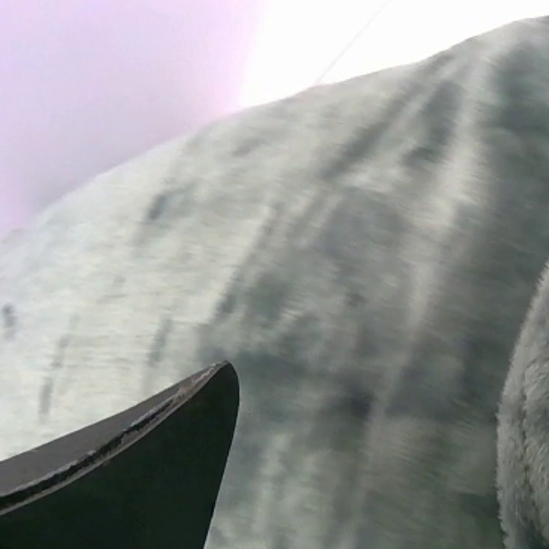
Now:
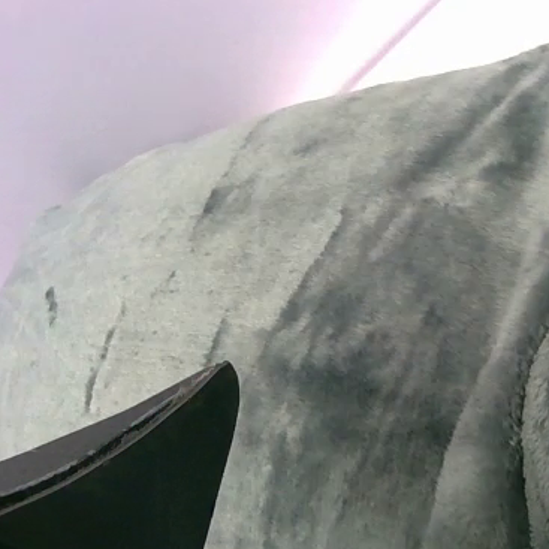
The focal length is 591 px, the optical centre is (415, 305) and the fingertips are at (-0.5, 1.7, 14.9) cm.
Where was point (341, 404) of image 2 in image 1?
[273, 387]
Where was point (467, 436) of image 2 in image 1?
[393, 407]
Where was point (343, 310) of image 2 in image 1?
[273, 298]
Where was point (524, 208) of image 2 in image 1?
[439, 189]
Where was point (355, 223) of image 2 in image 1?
[285, 216]
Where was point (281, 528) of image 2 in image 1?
[223, 512]
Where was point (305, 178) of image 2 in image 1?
[242, 178]
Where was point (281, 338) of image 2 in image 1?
[218, 331]
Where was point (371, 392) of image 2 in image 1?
[300, 373]
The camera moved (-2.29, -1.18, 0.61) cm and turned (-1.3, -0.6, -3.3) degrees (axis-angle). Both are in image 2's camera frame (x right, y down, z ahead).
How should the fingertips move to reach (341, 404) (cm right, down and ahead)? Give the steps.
In image 1: (273, 387)
Lens distortion: small
With the camera's turn undone = (273, 387) rotated by (1.3, 0.6, 3.3) degrees = (276, 365)
Disparity in x = 276 − 341 = -65 px
Pixels from centre = 276 − 415 = -139 px
Depth = (focal length × move right − pixels from centre × move ahead) ÷ disparity = (591 × (-2.29) − (-139) × 0.61) ÷ (-65) = (-1353.39 − (-84.79)) ÷ (-65) = -1268.6 ÷ (-65) = 19.5 cm
Right of the camera = (x − centre x) × depth ÷ focal length = (341 − 415) × 19.5 ÷ 591 = -2.4 cm
Down from the camera = (y − centre y) × depth ÷ focal length = (404 − 305) × 19.5 ÷ 591 = 3.3 cm
From the fingertips = (right, down, depth) − fingertips = (-2.4, 3.3, 19.5) − (-0.5, 1.7, 14.9) = (-1.9, 1.6, 4.6) cm
Between the fingers? no
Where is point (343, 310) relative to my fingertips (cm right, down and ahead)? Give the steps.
In image 1: (273, 298)
Lens distortion: small
With the camera's turn undone = (273, 298) rotated by (1.3, 0.6, 3.3) degrees = (280, 277)
Disparity in x = 280 − 343 = -63 px
Pixels from centre = 280 − 415 = -135 px
Depth = (focal length × move right − pixels from centre × move ahead) ÷ disparity = (591 × (-2.29) − (-135) × 0.61) ÷ (-63) = (-1353.39 − (-82.35)) ÷ (-63) = -1271.04 ÷ (-63) = 20.2 cm
Right of the camera = (x − centre x) × depth ÷ focal length = (343 − 415) × 20.2 ÷ 591 = -2.5 cm
Down from the camera = (y − centre y) × depth ÷ focal length = (310 − 305) × 20.2 ÷ 591 = 0.2 cm
From the fingertips = (right, down, depth) − fingertips = (-2.5, 0.2, 20.2) − (-0.5, 1.7, 14.9) = (-2.0, -1.5, 5.3) cm
Between the fingers? no
